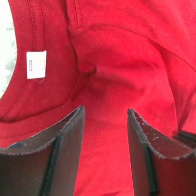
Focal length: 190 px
**how far is the red cloth at pixel column 143, row 45 in front of gripper along the direction its pointing**
117 millimetres

**how far is the white neck tag at pixel column 35, row 64 in front of gripper along the direction its pointing**
55 millimetres

**Which direction and how far sideways to align the fingertips with the white neck tag at pixel column 35, row 64?**
71 millimetres left

**In the left-right direction, how far is the red cloth at pixel column 143, row 45 from the fingers?**
43 millimetres right

